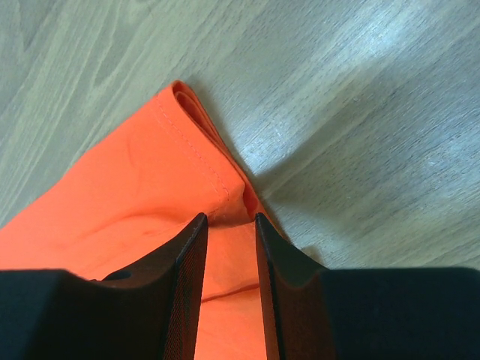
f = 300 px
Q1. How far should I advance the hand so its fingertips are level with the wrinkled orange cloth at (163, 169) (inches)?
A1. 1.6 inches

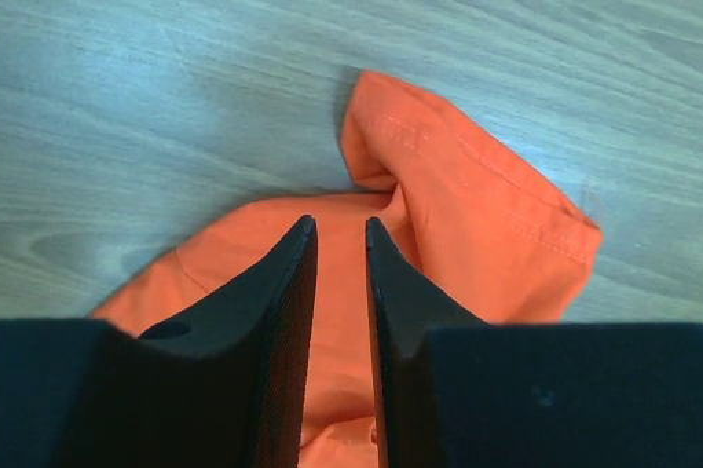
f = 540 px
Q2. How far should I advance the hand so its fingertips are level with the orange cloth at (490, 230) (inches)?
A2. 2.4 inches

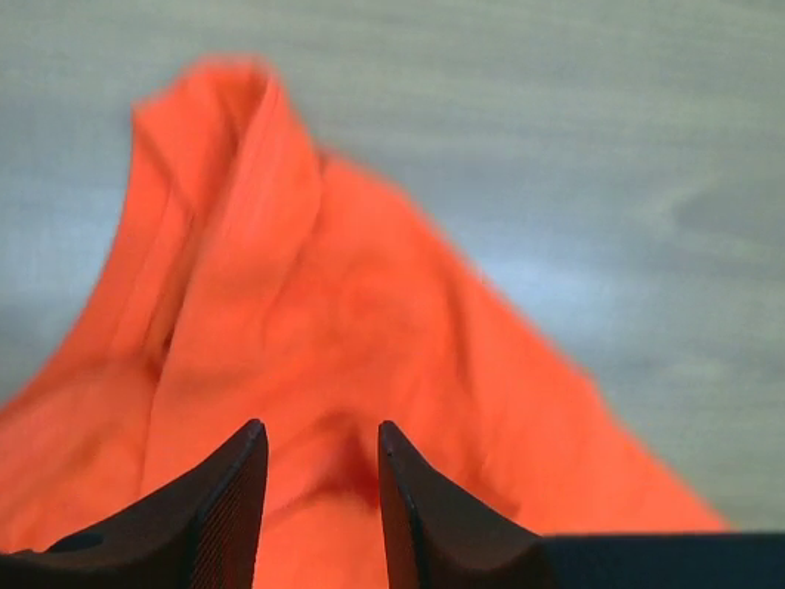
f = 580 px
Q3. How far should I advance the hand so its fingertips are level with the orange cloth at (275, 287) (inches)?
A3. 3.4 inches

